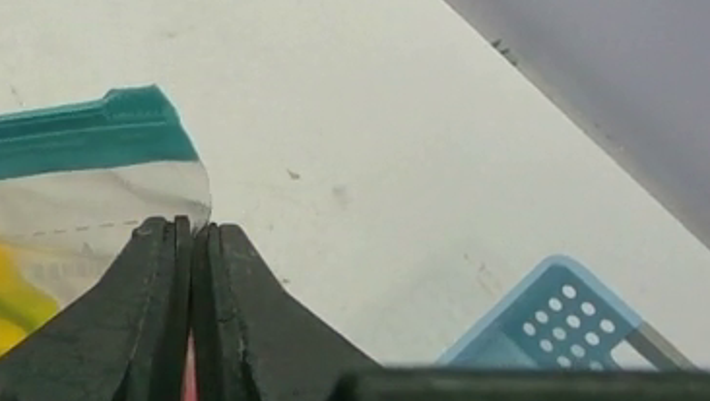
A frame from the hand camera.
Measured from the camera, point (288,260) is 23.1 inches away.
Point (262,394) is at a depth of 2.8 inches.
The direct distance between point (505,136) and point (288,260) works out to 10.1 inches.
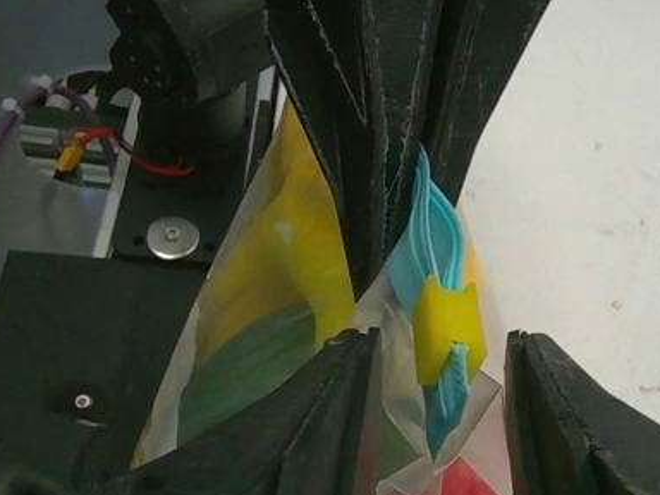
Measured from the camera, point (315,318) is 7.7 inches away.
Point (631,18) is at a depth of 25.0 inches.
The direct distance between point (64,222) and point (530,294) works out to 11.4 inches.
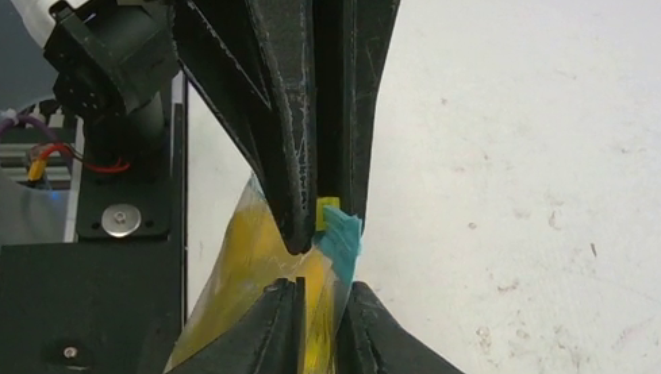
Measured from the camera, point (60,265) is 17.0 inches away.
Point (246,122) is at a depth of 6.8 inches.
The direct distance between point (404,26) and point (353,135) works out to 19.9 inches.
